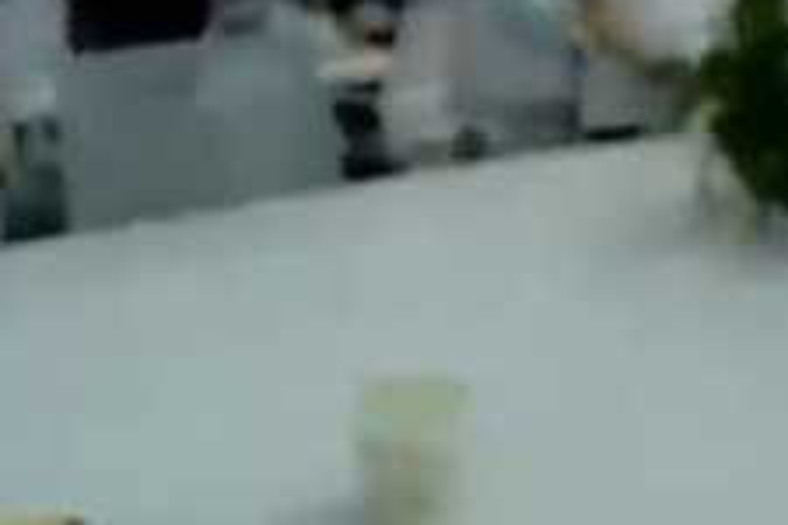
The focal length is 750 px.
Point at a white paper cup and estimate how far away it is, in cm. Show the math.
Pixel: (408, 414)
Edge pixels: (358, 460), (460, 460)
Size in pixels = 460 − 358 = 102 px
Physical size ≈ 5.5 cm
Distance = focal length × physical size / size in pixels = 750 × 5.5 / 102 = 40.4 cm
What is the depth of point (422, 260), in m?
0.864
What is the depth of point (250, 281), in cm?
79.8
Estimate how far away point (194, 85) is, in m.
1.073
